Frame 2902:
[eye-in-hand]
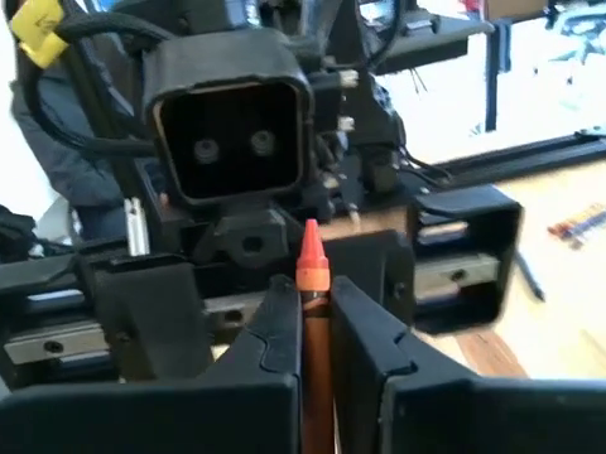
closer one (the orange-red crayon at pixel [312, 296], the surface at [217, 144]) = the orange-red crayon at pixel [312, 296]
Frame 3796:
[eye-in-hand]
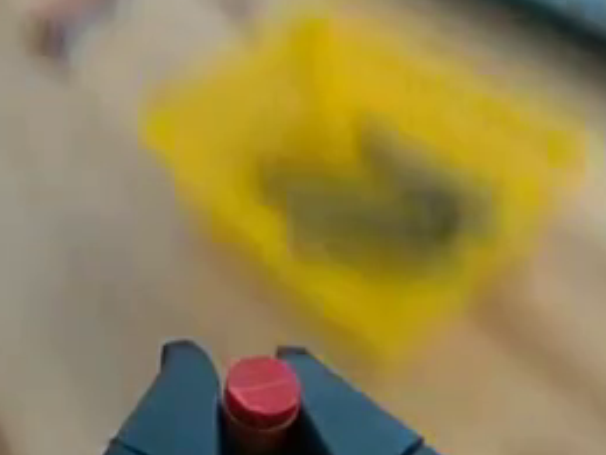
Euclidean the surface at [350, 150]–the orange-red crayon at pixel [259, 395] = 0.30 m
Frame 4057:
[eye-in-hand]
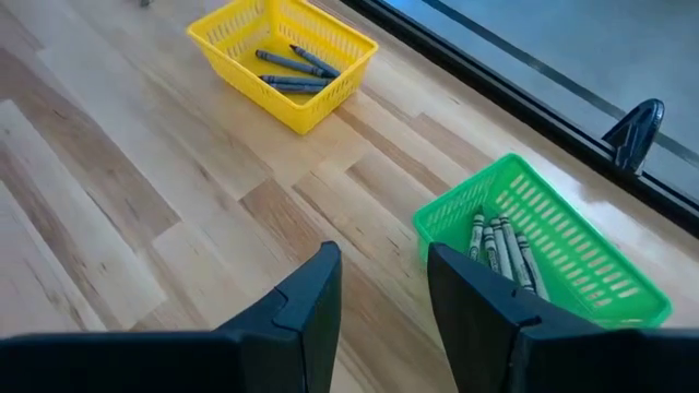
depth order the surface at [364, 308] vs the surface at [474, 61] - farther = the surface at [474, 61]
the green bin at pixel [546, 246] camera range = 0.30 m
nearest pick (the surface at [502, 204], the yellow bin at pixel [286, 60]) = the surface at [502, 204]
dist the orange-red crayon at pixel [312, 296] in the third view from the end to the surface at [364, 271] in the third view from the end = 0.04 m
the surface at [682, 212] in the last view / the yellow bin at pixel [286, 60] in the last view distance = 0.42 m
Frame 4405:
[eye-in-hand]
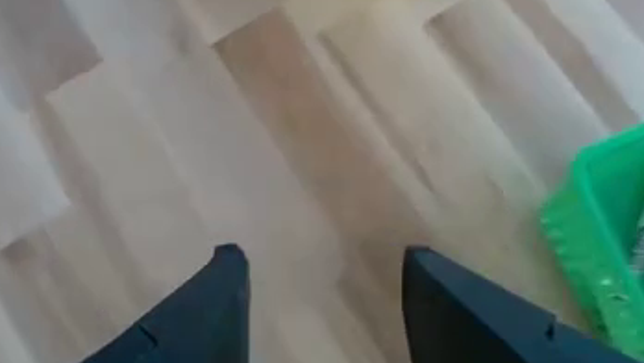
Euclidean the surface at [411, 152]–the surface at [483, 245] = 0.05 m
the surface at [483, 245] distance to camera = 0.27 m
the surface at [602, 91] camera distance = 0.29 m
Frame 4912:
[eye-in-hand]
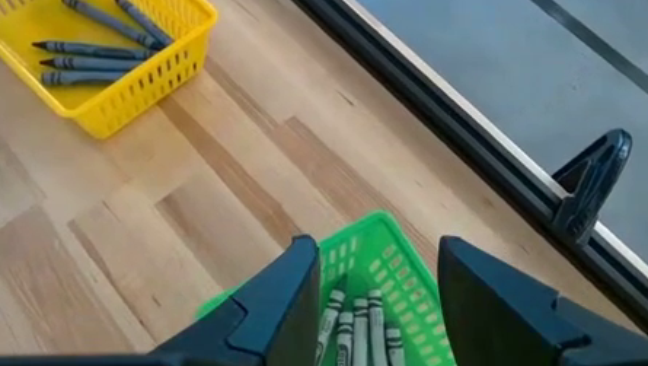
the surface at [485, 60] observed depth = 1.51 m
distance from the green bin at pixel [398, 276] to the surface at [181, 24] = 0.23 m
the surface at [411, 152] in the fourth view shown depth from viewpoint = 0.27 m
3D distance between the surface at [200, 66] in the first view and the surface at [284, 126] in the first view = 0.03 m
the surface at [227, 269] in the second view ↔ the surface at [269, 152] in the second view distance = 0.07 m
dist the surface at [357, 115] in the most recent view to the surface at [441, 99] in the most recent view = 0.06 m
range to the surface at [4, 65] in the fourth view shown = 0.25 m
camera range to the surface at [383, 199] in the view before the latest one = 0.27 m
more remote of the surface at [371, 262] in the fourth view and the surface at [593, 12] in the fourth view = the surface at [593, 12] in the fourth view
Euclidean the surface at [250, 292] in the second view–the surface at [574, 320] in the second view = 0.13 m
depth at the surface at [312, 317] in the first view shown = 0.08 m
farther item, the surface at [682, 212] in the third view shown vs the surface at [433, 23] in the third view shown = the surface at [433, 23] in the third view shown
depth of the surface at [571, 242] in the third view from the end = 0.28 m
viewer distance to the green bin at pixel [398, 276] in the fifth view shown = 0.27 m
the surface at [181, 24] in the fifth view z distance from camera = 0.33 m
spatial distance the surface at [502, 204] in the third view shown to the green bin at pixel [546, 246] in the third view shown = 0.05 m
